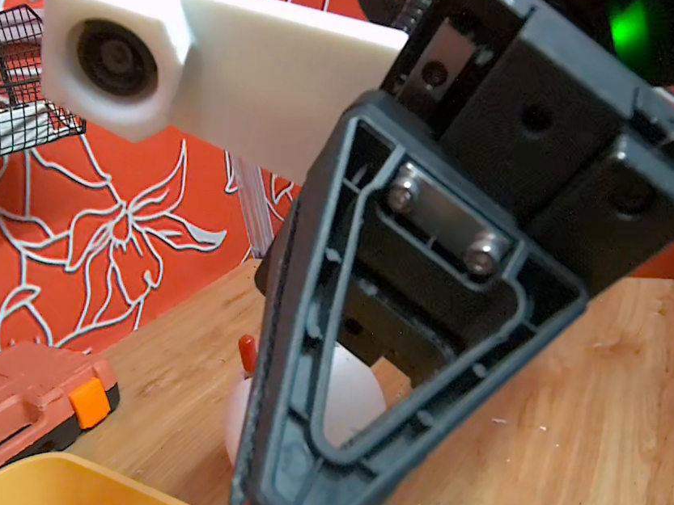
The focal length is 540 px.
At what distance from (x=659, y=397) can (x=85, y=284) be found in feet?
2.279

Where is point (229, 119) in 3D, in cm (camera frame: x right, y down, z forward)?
(-3.0, -3.3, 14.9)

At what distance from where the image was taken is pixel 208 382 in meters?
0.588

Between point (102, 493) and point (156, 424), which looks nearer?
point (102, 493)

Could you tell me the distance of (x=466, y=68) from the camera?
11.9 cm

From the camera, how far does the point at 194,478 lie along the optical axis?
1.450ft

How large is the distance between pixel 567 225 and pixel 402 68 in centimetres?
4.8

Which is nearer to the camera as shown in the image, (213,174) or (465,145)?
(465,145)

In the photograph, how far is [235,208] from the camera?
1043 mm

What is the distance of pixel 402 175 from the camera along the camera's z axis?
0.117m

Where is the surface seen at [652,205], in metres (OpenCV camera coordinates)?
(0.058, -0.008, 0.108)

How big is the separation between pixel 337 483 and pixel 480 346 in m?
0.039

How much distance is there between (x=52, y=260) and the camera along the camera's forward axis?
2.344 feet

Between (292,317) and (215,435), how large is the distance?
0.441 m

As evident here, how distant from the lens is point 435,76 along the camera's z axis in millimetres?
124

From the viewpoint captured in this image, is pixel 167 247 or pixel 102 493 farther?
pixel 167 247

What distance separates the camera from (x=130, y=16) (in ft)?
0.409

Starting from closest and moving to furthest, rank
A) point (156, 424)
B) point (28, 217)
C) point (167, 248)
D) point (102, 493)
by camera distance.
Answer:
1. point (102, 493)
2. point (156, 424)
3. point (28, 217)
4. point (167, 248)

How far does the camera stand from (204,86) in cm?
14.3

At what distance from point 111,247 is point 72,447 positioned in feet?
1.144

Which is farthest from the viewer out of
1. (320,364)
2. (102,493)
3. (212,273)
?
(212,273)

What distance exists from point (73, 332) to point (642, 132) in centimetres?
77.1

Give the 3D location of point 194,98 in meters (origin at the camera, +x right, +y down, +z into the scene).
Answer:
(-0.038, -0.038, 0.146)
